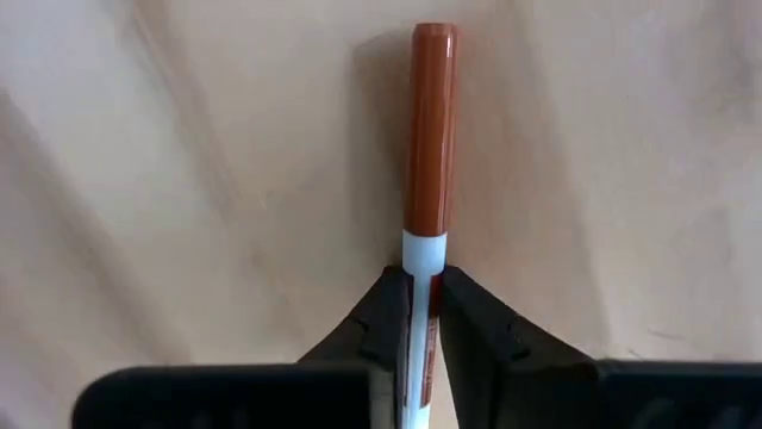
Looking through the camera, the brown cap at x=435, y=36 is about 7.7 centimetres away.
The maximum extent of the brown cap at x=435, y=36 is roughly 4.5 centimetres.
